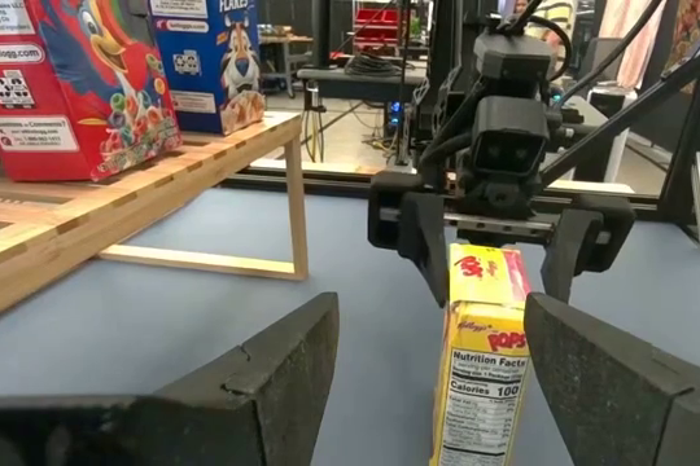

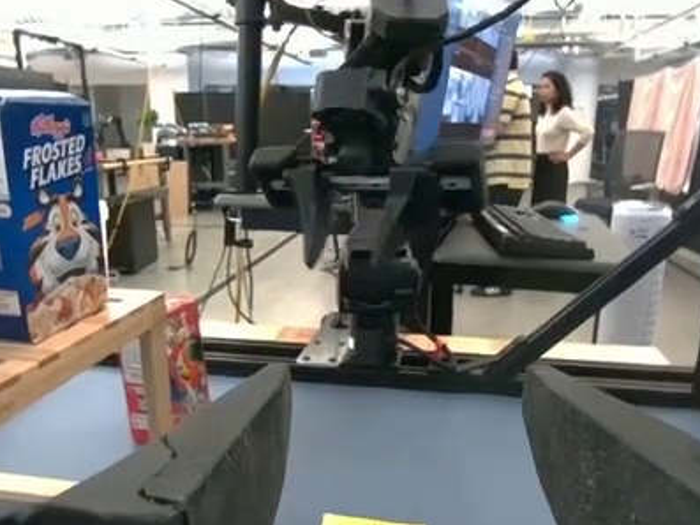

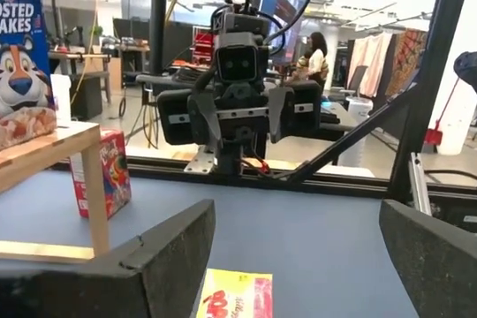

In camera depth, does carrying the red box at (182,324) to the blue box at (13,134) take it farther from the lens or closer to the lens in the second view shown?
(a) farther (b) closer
(b)
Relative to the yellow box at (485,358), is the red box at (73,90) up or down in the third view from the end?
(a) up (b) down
(a)
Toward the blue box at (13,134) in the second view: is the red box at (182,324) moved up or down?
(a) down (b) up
(b)
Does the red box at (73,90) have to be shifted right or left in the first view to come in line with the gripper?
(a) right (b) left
(a)
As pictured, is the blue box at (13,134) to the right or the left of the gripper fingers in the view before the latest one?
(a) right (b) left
(b)
